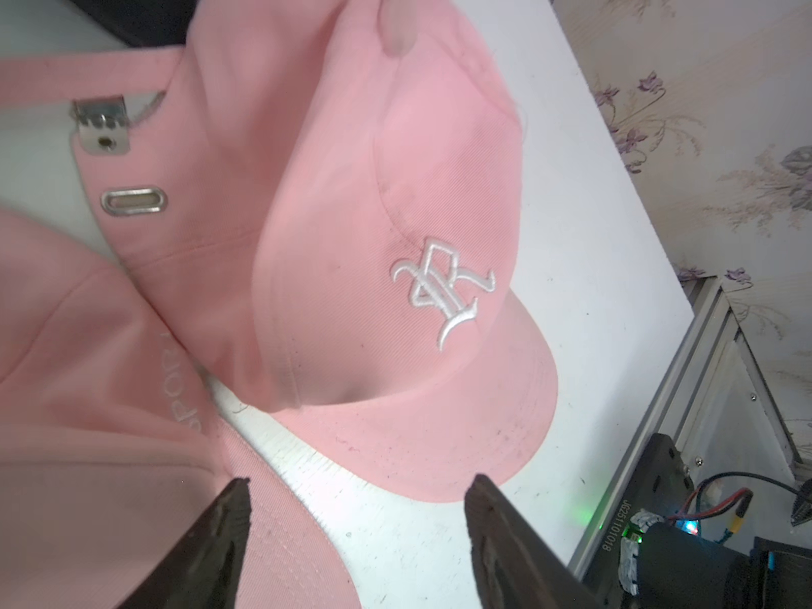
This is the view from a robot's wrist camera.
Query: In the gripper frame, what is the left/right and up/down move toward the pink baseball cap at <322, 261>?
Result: Left: 1.3 centimeters, then up: 4.7 centimeters.
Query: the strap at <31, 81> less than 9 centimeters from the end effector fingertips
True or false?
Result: False.
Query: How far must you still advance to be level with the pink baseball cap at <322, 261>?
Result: 4.5 centimeters.
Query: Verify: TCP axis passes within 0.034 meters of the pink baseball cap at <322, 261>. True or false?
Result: False.
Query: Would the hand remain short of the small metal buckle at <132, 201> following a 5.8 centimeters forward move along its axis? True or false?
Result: True.
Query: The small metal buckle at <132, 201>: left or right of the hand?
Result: Left.
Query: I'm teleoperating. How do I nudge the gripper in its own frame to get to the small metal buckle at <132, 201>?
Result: Left: 10.3 centimeters, then up: 5.6 centimeters, then forward: 9.4 centimeters.
